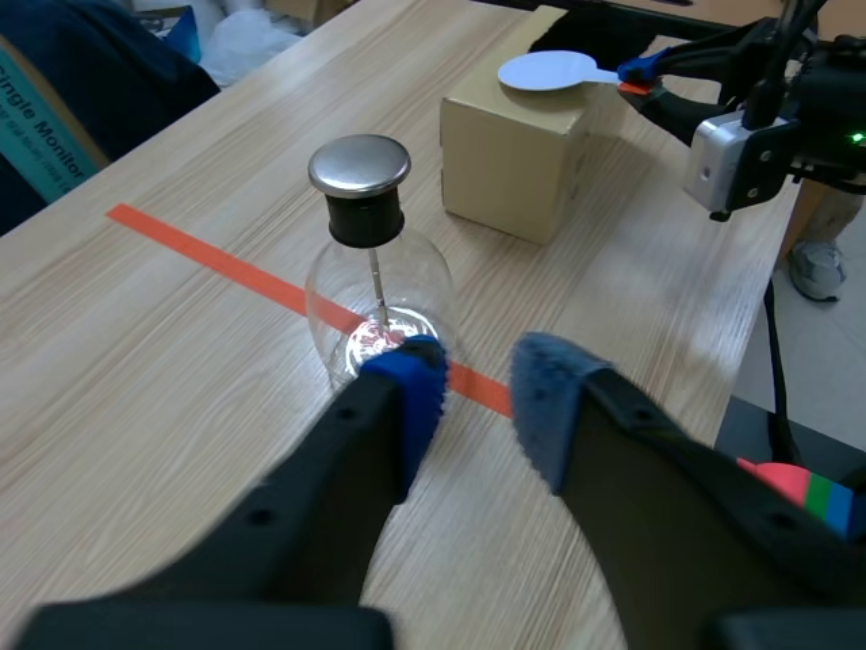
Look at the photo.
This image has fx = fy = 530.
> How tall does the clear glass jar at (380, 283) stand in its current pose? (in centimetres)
15.4 centimeters
